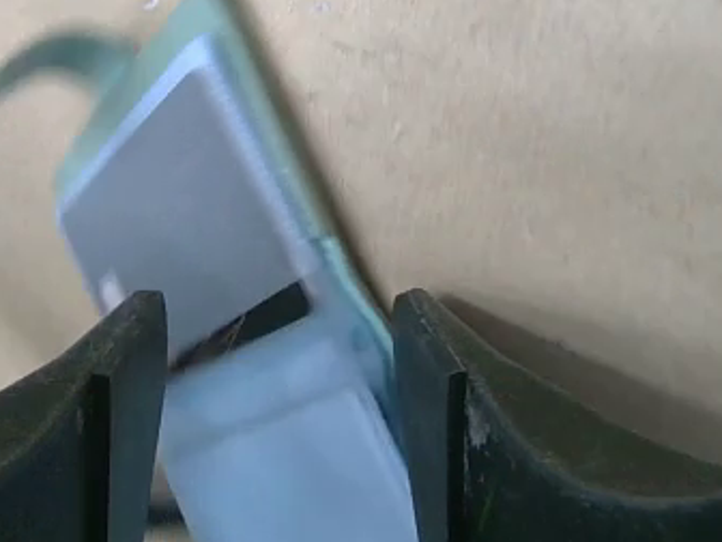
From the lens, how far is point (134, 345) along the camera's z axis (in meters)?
0.114

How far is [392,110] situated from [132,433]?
6.9 centimetres

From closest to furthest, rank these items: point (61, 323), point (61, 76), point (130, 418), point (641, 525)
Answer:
point (641, 525) → point (130, 418) → point (61, 76) → point (61, 323)

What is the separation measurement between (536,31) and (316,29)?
4.5cm

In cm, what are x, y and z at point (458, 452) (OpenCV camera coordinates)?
(1.1, 2.0, 9.7)

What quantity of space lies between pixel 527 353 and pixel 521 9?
0.179ft

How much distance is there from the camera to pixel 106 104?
0.208 metres

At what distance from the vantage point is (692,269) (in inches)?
4.58

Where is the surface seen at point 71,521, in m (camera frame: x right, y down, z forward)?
(-0.029, 0.025, 0.083)

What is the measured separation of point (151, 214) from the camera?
20.1 cm

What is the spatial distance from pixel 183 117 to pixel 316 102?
3.9cm

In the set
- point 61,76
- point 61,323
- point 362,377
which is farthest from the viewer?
point 61,323

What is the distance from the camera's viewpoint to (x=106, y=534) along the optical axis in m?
0.098

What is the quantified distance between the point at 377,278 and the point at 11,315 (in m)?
0.199

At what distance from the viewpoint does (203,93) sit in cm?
17.3

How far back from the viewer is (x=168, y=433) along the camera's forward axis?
0.723 feet

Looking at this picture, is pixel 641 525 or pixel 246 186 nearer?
pixel 641 525

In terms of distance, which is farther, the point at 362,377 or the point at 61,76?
the point at 61,76

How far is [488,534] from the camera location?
0.275ft

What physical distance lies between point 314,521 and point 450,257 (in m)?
0.075

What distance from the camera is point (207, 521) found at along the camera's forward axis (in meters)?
0.219

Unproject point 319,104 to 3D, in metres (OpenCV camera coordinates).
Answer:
(-0.008, -0.031, 0.156)

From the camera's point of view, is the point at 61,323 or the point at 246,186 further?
the point at 61,323
